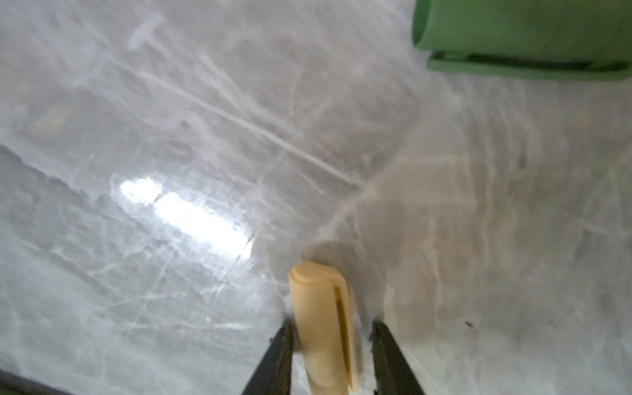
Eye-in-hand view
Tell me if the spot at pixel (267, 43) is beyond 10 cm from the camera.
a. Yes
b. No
b.
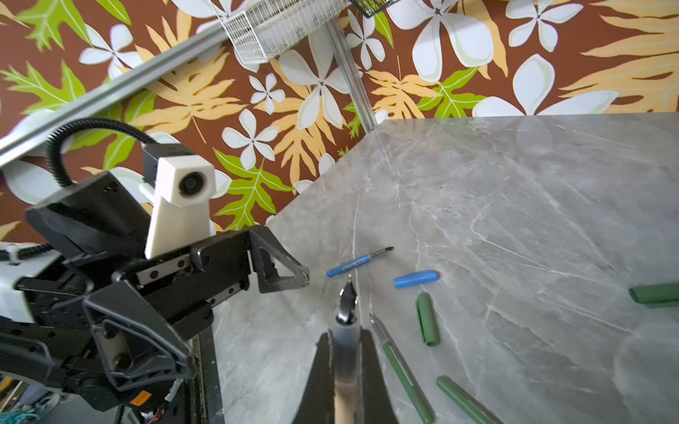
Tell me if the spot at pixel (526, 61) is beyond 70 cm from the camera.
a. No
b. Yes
a.
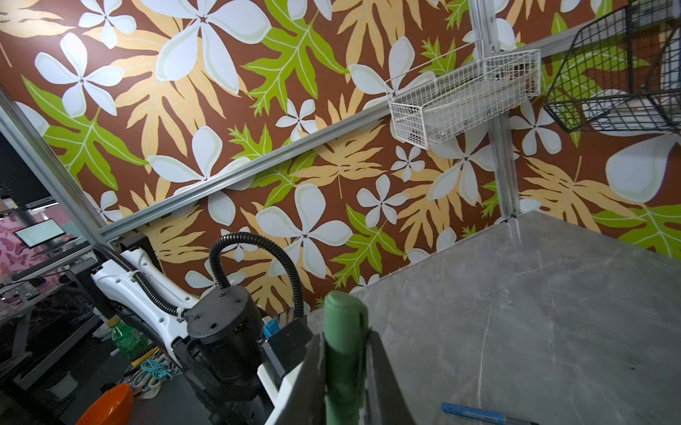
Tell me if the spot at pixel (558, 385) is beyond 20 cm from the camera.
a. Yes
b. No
a.
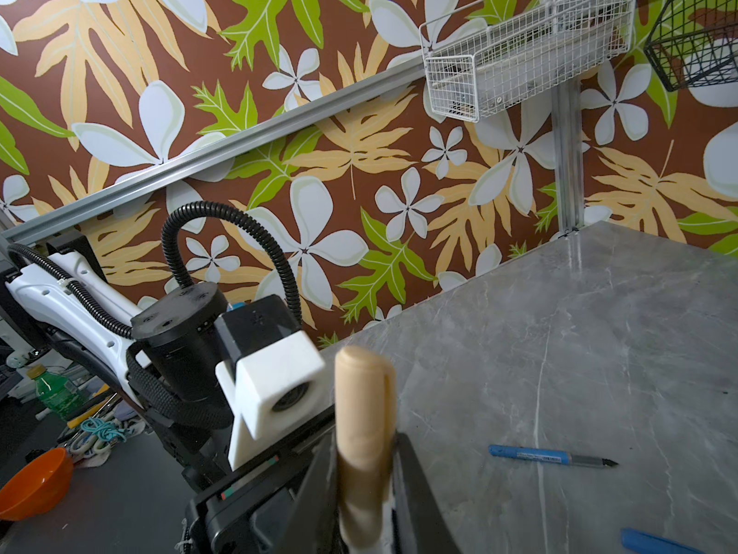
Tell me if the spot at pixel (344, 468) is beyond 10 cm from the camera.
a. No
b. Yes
a.
